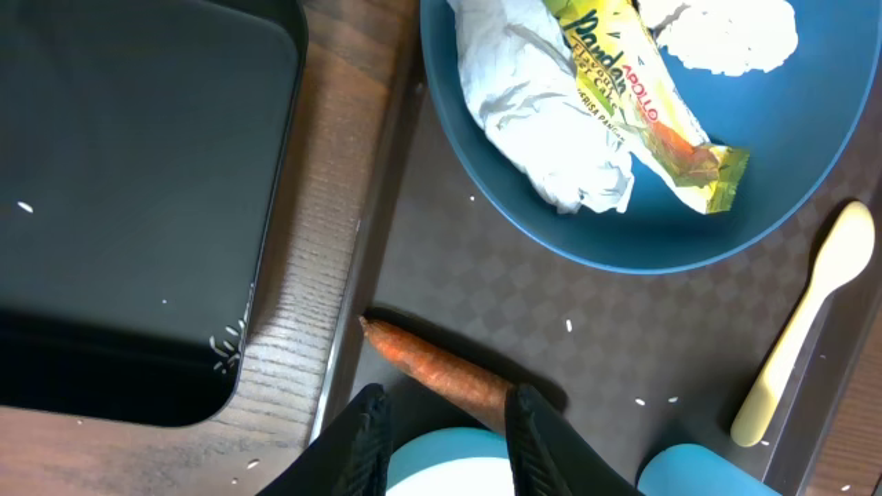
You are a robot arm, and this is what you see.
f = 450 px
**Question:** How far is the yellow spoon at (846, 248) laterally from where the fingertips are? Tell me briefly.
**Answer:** Close to 23.5 centimetres right.

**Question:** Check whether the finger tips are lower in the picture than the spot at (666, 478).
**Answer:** No.

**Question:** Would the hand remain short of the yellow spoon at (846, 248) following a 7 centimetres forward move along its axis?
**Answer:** Yes

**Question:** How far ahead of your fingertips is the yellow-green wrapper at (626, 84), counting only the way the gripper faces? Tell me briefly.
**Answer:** 15.3 centimetres from the fingertips.

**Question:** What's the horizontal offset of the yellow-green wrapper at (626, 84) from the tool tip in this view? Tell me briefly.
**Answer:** 8.7 centimetres right, roughly.

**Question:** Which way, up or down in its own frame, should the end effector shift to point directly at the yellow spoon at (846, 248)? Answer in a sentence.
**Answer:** For pointing at the yellow spoon at (846, 248), the required vertical shift in the gripper's frame is down.

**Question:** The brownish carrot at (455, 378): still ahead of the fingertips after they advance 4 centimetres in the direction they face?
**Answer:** Yes

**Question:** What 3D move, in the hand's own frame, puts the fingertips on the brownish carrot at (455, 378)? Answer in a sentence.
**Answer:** It's 0.6 centimetres right, 8.2 centimetres down and 9.9 centimetres forward in the gripper's frame.

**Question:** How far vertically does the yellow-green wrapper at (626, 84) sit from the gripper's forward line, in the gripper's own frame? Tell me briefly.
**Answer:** Target offset 4.9 centimetres up.

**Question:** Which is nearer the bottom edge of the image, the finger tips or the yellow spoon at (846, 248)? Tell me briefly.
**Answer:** The finger tips are nearer the bottom of the image than the yellow spoon at (846, 248).

